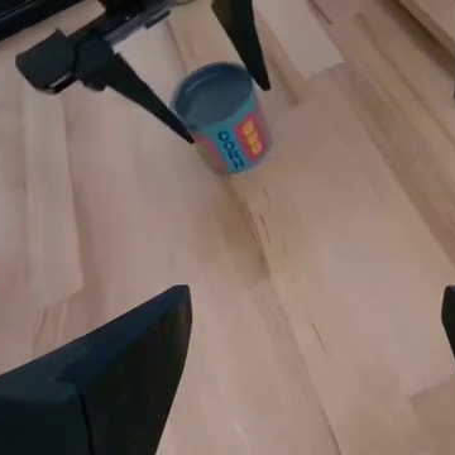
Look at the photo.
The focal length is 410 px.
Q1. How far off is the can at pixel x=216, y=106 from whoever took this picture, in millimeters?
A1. 297

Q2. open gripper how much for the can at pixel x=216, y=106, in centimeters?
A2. 5.4

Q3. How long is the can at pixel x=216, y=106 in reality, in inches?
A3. 3.2

